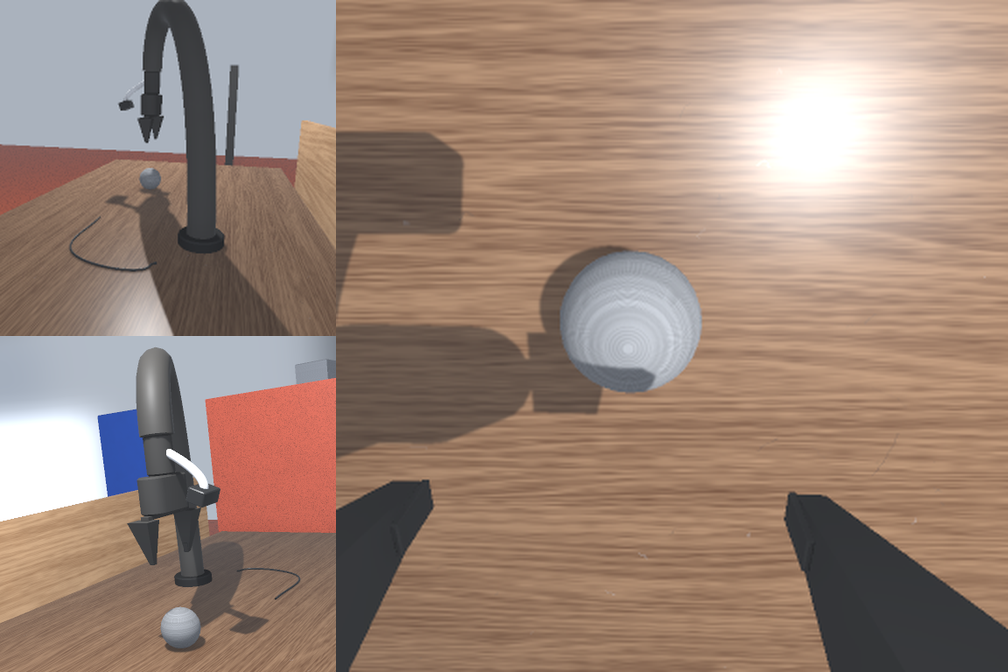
far object the spot at pixel (466,471) vs the ball @ (630,321) = The spot at pixel (466,471).
nearest to cam (the spot at pixel (342,415)|the spot at pixel (535,125)) = The spot at pixel (535,125).
lens-to-spot at pixel (691,325) distance = 8in.
the spot at pixel (782,124) depth estimate = 9in.
the spot at pixel (588,163) depth estimate = 9in.
distance camera to the spot at pixel (568,478) = 11in.
